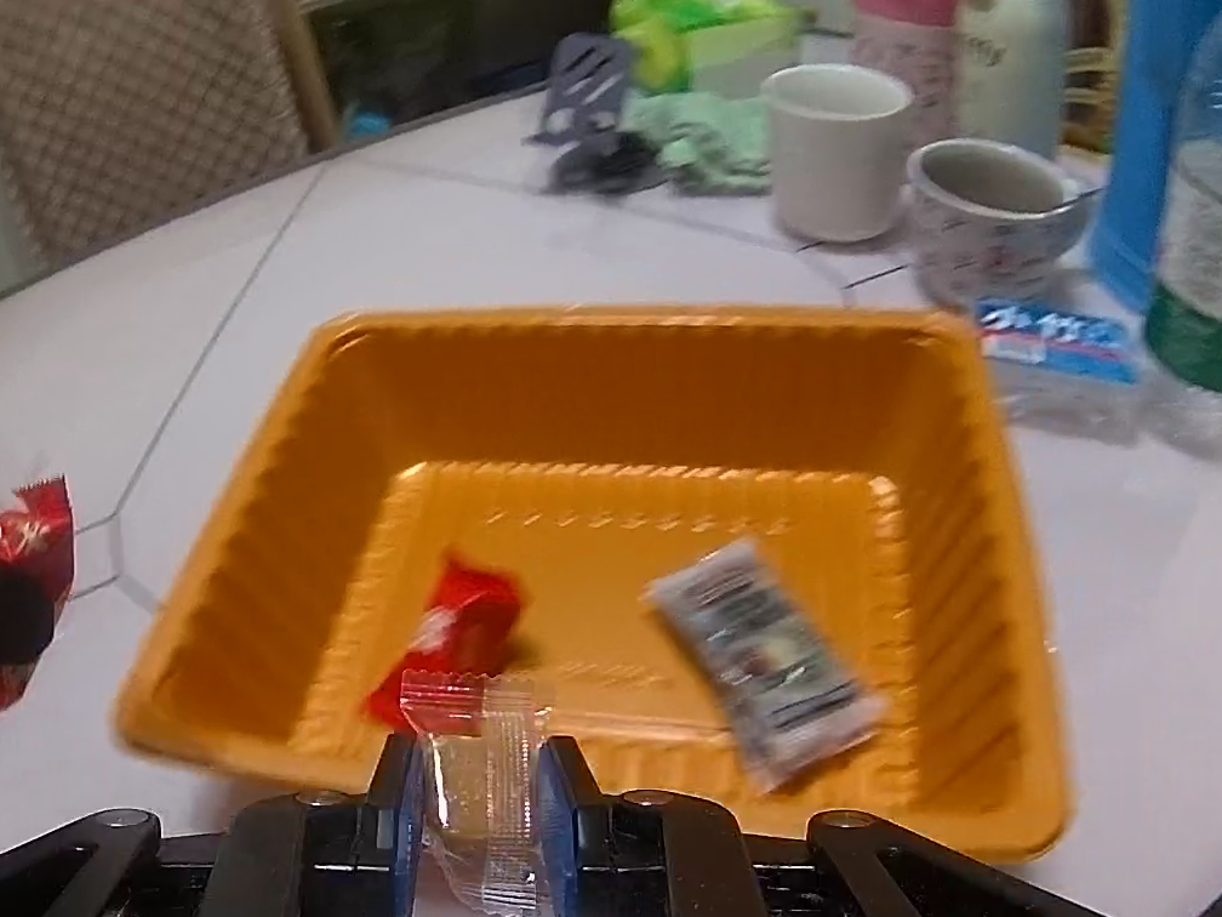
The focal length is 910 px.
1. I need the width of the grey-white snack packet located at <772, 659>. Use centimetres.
4.2
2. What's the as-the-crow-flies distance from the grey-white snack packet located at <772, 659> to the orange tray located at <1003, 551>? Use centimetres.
8.3
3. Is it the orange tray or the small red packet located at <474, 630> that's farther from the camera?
small red packet
